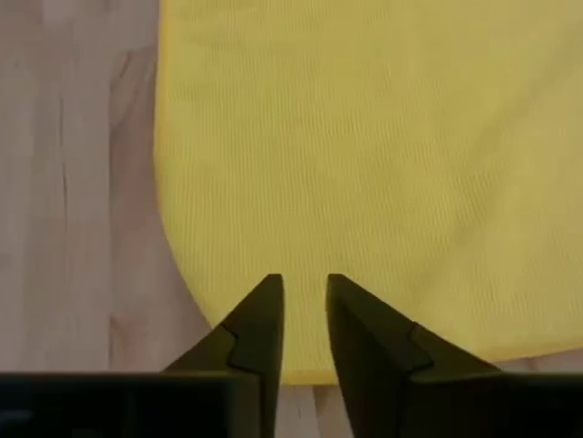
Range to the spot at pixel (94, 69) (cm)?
Approximately 22.7 cm

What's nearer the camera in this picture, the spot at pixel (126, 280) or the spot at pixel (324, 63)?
The spot at pixel (126, 280)

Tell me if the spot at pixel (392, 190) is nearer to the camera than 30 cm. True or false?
True

